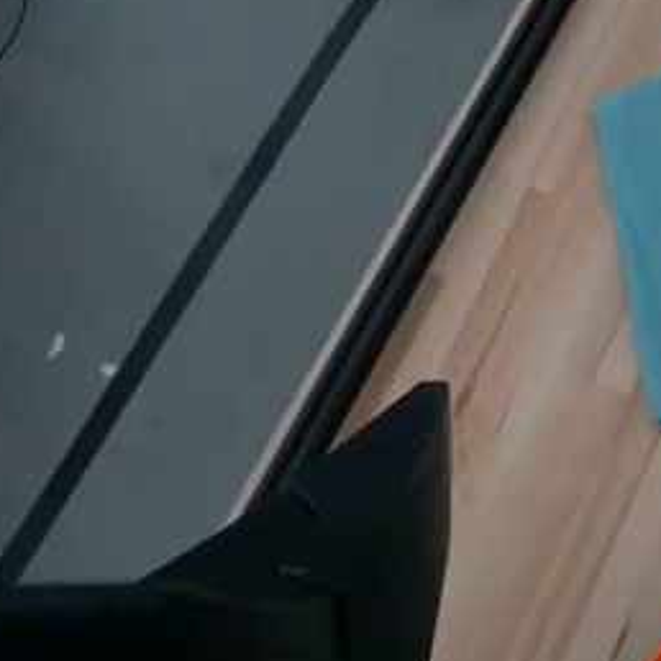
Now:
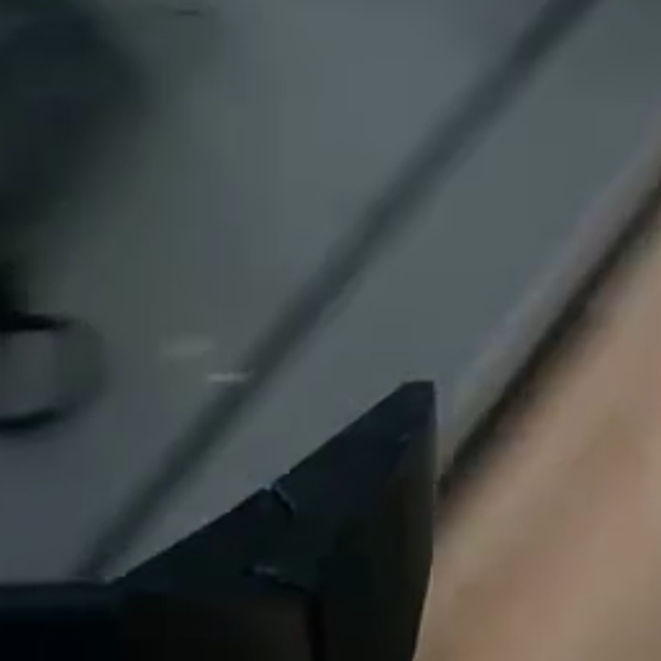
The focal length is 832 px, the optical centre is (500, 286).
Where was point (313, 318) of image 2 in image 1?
[191, 294]
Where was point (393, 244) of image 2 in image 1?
[263, 205]
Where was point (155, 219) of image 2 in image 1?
[5, 211]
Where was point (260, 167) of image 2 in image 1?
[111, 141]
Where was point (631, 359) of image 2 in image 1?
[466, 320]
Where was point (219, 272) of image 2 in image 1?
[83, 259]
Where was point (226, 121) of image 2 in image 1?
[67, 96]
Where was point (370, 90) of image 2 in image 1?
[217, 45]
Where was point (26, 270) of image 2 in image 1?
out of view
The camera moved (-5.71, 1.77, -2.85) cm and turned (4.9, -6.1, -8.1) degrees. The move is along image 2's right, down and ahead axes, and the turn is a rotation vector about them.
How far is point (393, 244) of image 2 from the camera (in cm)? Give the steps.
In image 1: (263, 205)
Lens distortion: small
With the camera's turn undone = (263, 205) rotated by (-4.9, 6.1, 8.1) degrees = (365, 252)
Shift in x = 365 - 393 = -28 px
Pixels from centre = 365 - 500 = -135 px
Depth = (focal length * move right - pixels from centre * move ahead) / shift = (832 * (-5.71) - (-135) * (-2.85)) / (-28) = (-4750.72 - 384.75) / (-28) = -5135.47 / (-28) = 183.4 cm
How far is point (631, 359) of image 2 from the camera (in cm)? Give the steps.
In image 1: (466, 320)
Lens distortion: small
With the camera's turn undone = (466, 320) rotated by (-4.9, 6.1, 8.1) degrees = (545, 393)
Shift in x = 545 - 631 = -86 px
Pixels from centre = 545 - 500 = 45 px
Depth = (focal length * move right - pixels from centre * move ahead) / shift = (832 * (-5.71) - 45 * (-2.85)) / (-86) = (-4750.72 - (-128.25)) / (-86) = -4622.47 / (-86) = 53.7 cm
